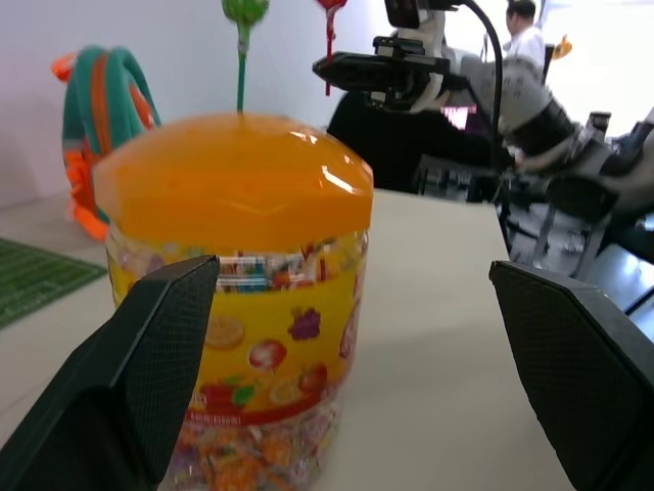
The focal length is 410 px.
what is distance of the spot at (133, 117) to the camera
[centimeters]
It's roughly 52.3 centimeters from the lens.

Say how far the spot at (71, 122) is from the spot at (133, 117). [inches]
My estimate is 3.3 inches.

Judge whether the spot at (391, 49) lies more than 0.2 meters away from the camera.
yes

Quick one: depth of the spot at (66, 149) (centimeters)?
Roughly 53.3 centimeters from the viewpoint.

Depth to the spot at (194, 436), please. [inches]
About 7.8 inches from the camera.

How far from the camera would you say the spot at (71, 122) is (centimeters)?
About 52.4 centimeters.

